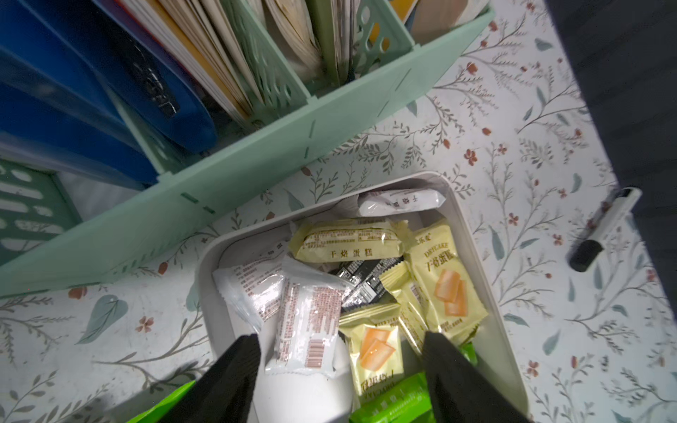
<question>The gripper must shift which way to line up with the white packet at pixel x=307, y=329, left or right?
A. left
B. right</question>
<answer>A</answer>
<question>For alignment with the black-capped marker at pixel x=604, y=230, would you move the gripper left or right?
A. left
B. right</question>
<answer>B</answer>
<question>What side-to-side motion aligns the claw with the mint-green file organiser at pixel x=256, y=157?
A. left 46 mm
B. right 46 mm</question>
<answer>A</answer>
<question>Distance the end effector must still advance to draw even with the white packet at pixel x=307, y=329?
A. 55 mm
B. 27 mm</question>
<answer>A</answer>
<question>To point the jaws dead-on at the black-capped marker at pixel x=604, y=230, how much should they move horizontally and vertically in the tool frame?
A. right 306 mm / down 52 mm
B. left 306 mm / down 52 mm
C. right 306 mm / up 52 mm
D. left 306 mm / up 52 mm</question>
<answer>A</answer>
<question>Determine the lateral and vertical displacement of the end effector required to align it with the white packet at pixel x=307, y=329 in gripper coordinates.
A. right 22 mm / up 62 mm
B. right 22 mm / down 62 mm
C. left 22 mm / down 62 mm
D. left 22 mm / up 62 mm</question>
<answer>C</answer>
